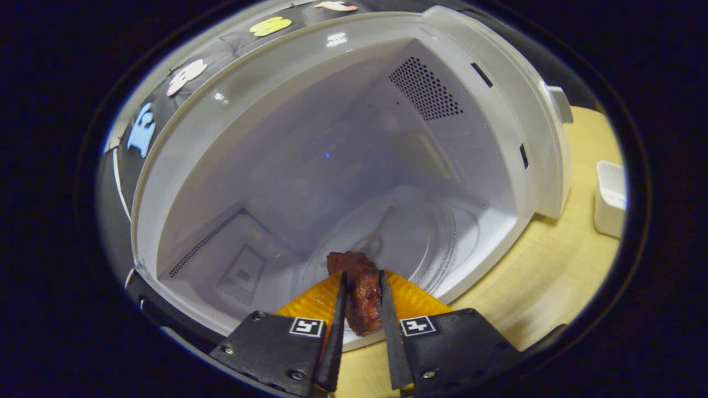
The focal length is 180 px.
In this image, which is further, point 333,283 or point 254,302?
point 254,302

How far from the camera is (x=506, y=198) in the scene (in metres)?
0.115

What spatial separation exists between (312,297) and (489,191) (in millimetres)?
177

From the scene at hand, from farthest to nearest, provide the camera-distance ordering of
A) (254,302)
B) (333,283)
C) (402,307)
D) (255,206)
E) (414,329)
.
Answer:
(255,206) > (254,302) > (333,283) > (402,307) > (414,329)

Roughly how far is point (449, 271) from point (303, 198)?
0.997ft

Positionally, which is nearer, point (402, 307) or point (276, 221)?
point (402, 307)

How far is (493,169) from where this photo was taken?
0.111 meters

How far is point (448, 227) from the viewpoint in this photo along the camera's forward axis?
16.1cm

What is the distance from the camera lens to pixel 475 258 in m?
0.114

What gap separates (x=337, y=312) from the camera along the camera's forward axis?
0.080m

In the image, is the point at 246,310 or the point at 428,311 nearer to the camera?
the point at 428,311

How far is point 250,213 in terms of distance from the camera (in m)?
0.316

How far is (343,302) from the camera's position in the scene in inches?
3.65

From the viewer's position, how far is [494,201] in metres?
0.132

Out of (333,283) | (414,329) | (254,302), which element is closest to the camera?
(414,329)

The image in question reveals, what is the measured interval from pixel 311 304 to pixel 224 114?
517mm

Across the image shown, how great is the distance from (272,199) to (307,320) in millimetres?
322

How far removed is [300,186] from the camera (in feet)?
1.118

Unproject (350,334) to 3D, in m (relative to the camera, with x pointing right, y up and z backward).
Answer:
(-0.006, -0.135, -0.117)

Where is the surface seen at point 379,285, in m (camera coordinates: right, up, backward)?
(0.016, -0.066, -0.113)

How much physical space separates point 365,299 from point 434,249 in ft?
0.282

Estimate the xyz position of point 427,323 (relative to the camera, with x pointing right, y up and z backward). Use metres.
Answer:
(0.031, -0.061, -0.056)

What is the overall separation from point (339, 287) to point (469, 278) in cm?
10.6
